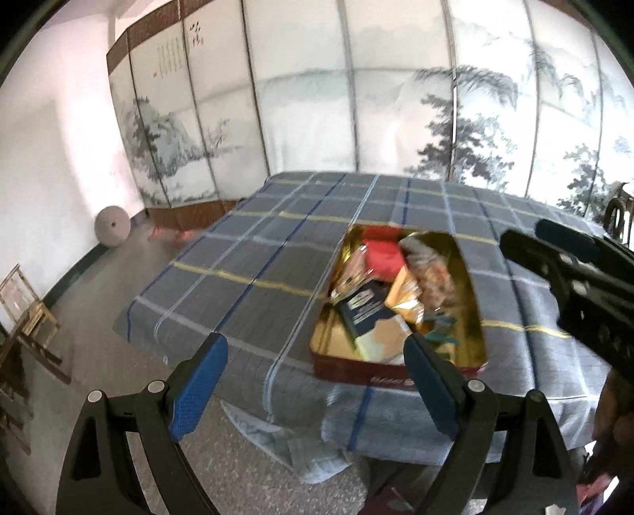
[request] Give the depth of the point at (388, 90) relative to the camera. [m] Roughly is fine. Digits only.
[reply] 0.87
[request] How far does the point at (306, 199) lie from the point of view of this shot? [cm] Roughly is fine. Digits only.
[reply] 61
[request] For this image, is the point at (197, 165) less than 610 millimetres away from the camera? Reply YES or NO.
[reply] NO.
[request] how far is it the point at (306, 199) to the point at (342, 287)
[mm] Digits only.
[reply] 379
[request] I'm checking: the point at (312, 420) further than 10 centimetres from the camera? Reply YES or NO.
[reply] YES.
